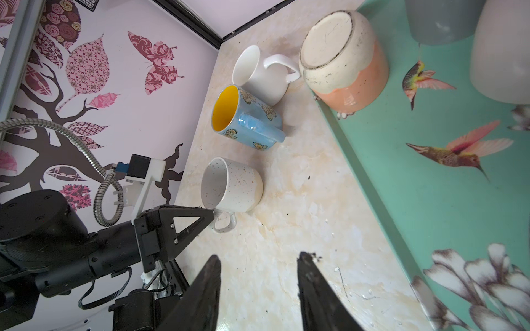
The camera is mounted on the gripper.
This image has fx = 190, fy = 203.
distance camera the blue butterfly mug at (x=245, y=120)
Answer in a sentence.
Answer:
The blue butterfly mug at (x=245, y=120) lies at roughly 288 millimeters from the camera.
distance camera the tray at (x=439, y=207)
Answer in a sentence.
Answer:
The tray at (x=439, y=207) lies at roughly 185 millimeters from the camera.
Work out how much the end effector should move sideways and vertically to point at the blue butterfly mug at (x=245, y=120). Answer in a sentence.
Answer:
To line the gripper up with the blue butterfly mug at (x=245, y=120), it should move 15 millimeters left and 6 millimeters up.
How far is the tray at (x=439, y=207) displaced sideways from the gripper fingers? Answer in a sentence.
Answer:
The arm's lateral step to align the jaws with the tray at (x=439, y=207) is 183 millimeters right.
